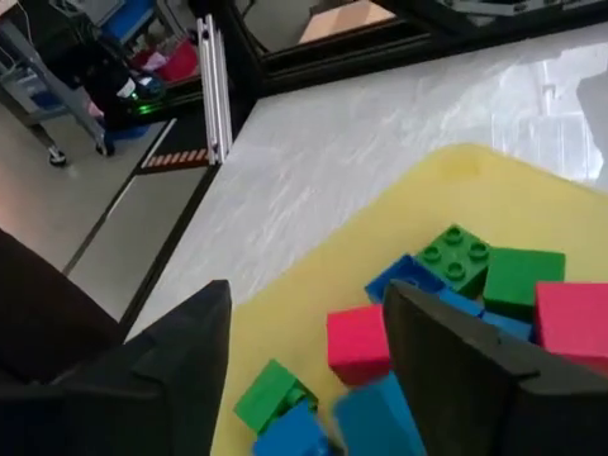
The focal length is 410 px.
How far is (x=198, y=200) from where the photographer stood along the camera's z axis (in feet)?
1.297

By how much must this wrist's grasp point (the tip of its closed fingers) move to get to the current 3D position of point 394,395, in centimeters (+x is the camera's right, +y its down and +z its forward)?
(3.8, 5.3, 7.0)

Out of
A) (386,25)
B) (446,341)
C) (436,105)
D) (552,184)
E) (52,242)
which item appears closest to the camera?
(446,341)

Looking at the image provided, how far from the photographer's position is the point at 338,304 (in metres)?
0.260

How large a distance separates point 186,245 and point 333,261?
5.73 inches

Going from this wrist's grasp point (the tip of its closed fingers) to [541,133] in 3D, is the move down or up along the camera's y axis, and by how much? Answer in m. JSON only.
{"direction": "up", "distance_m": 0.081}

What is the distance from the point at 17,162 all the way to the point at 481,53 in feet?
8.612

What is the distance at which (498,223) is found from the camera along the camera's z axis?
0.254 metres

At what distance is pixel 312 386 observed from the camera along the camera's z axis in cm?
23.1

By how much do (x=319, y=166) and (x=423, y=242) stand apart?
0.125m

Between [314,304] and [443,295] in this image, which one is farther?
[314,304]

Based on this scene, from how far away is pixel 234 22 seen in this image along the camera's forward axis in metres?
0.402

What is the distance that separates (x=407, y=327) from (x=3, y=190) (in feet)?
8.547

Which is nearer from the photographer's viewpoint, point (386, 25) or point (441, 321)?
point (441, 321)

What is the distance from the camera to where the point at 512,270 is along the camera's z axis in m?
0.199

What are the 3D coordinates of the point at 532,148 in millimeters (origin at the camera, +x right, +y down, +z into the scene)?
(148, -51, 282)

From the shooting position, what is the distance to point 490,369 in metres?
0.066

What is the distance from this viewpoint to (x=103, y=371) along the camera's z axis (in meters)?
0.057

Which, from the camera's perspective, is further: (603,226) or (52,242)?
(52,242)

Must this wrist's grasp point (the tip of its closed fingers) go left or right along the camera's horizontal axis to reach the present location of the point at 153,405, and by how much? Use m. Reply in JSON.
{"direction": "left", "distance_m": 0.019}

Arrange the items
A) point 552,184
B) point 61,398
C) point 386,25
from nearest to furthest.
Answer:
1. point 61,398
2. point 552,184
3. point 386,25

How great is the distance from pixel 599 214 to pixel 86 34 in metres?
0.556

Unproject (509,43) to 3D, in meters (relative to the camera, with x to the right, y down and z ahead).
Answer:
(0.172, -0.155, 0.363)

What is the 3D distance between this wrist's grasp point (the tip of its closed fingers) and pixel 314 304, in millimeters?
160

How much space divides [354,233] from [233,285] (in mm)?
96

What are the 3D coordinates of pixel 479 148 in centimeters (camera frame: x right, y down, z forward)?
(12.1, -5.5, 29.8)

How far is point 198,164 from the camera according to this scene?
439 mm
